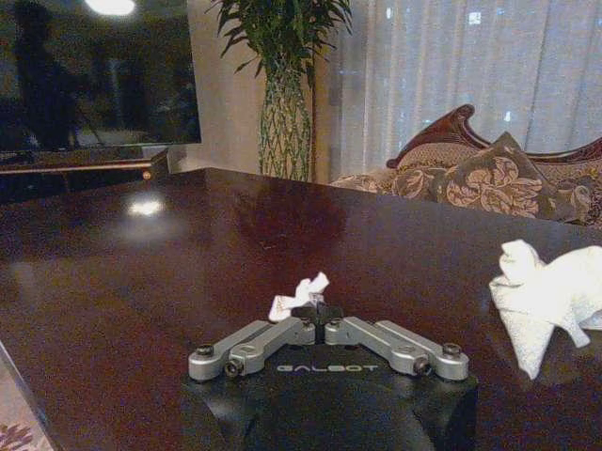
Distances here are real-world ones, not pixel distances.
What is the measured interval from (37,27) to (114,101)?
46.9 cm

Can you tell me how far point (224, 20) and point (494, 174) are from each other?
1.598 m

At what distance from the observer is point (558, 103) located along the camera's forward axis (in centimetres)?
186.5

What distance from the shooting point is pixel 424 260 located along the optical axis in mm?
318

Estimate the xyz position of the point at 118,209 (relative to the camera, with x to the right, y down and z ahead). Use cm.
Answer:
(-24.1, -2.4, 49.5)

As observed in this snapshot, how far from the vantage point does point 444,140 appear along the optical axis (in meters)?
1.655

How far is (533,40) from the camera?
185.5 cm

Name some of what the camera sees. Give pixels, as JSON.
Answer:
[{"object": "small white paper scrap", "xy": [299, 293]}]

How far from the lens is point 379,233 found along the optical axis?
1.262ft

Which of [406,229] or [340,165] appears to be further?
[340,165]

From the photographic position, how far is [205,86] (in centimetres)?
261.1

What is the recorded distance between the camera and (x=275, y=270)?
310 millimetres

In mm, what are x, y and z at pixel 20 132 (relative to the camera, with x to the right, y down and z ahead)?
(-1437, -499, 1893)

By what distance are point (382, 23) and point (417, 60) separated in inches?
13.37

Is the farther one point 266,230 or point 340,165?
point 340,165

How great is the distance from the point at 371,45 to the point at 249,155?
4.070ft

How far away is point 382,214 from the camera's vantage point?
17.71 inches

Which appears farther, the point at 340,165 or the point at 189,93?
the point at 340,165
